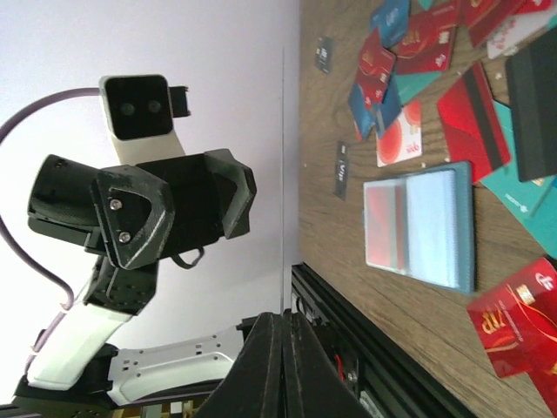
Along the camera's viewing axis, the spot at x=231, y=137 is 783 mm out.
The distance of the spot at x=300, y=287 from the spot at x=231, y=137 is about 378 mm.
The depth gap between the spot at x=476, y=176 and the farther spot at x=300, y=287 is 513 mm.
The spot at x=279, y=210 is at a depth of 825 mm.
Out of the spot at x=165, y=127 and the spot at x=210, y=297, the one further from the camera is the spot at x=210, y=297.
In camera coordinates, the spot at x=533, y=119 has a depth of 208 mm.
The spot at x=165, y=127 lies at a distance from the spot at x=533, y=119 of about 245 mm.
